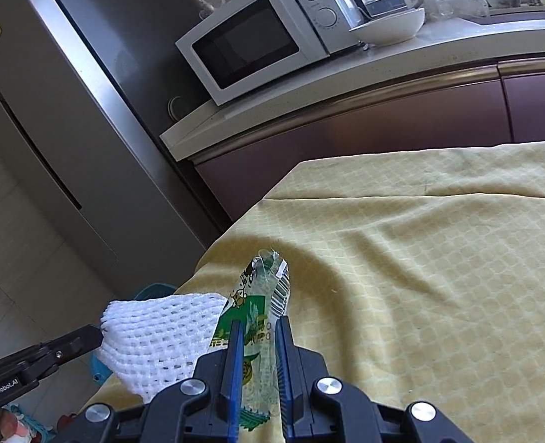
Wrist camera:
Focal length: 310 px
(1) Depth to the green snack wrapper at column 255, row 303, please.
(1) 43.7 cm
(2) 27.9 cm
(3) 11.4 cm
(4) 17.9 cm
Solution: 3
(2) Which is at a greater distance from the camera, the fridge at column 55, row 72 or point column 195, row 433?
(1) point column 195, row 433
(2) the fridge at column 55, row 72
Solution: 2
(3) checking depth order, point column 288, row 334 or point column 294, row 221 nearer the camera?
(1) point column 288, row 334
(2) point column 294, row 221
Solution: 1
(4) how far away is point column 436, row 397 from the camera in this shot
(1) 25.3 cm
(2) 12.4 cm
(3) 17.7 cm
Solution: 2
